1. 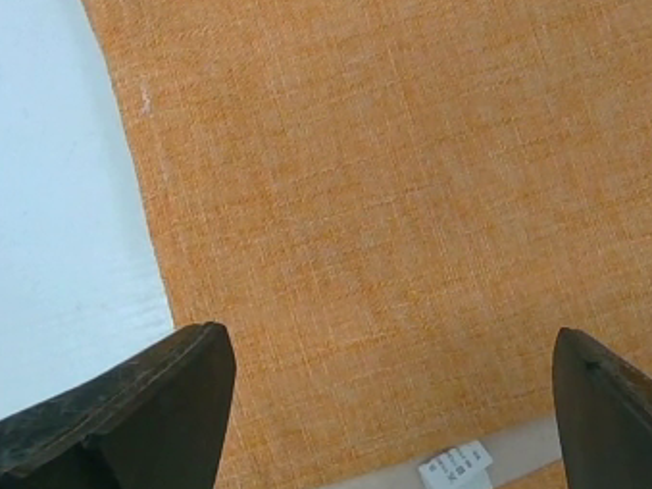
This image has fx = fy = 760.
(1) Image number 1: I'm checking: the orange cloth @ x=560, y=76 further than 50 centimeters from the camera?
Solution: Nope
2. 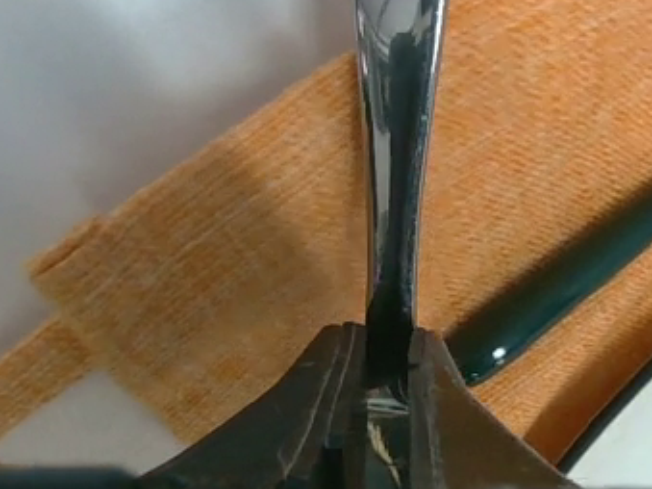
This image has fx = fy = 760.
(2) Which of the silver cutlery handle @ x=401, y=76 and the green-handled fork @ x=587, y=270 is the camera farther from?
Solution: The green-handled fork
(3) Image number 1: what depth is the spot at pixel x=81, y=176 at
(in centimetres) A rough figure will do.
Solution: 34 centimeters
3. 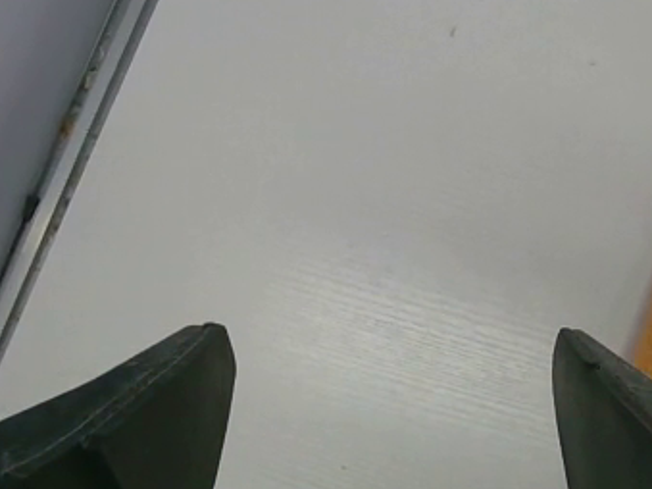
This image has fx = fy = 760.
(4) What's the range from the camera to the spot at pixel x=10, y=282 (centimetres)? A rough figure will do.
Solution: 50 centimeters
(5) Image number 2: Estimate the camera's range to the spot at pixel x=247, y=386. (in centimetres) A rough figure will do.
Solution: 16 centimeters
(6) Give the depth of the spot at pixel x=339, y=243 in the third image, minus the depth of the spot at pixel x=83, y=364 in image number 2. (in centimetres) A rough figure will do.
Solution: 31 centimeters
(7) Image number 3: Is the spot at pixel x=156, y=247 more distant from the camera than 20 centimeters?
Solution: Yep
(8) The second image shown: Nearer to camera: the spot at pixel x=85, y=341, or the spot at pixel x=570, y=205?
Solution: The spot at pixel x=85, y=341
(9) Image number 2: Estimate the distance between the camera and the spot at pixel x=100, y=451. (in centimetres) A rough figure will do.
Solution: 16 centimeters
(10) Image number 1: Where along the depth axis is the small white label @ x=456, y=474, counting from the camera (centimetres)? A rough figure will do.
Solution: 30 centimeters
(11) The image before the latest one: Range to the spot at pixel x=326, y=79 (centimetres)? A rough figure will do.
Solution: 14 centimeters
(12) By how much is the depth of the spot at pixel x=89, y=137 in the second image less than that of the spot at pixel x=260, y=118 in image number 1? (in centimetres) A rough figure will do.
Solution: 18 centimeters
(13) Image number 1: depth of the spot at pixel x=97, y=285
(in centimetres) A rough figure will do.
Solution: 34 centimeters
